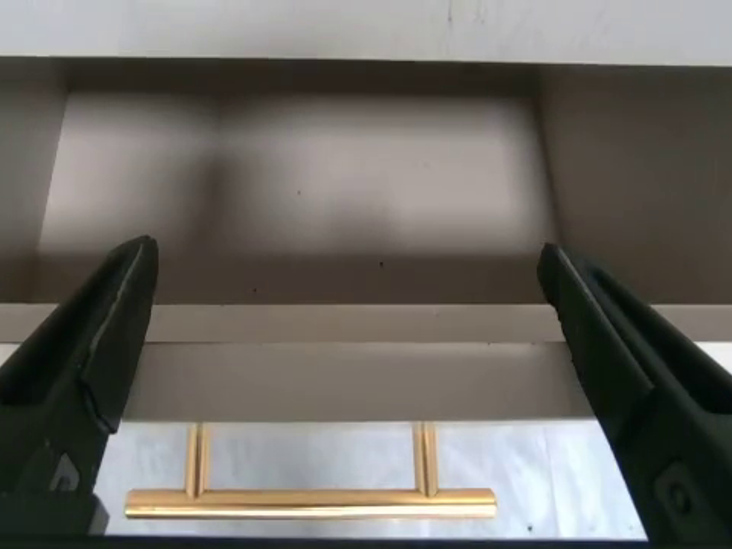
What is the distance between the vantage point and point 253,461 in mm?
587

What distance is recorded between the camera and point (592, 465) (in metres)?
0.642

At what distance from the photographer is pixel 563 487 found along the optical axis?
2.061 feet

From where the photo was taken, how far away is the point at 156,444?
1.896 feet

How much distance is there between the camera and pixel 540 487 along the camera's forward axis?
2.049ft

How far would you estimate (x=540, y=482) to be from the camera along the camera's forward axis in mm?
626

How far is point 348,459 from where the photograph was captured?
602 mm

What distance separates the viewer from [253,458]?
1.929 feet

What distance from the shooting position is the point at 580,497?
2.057 feet
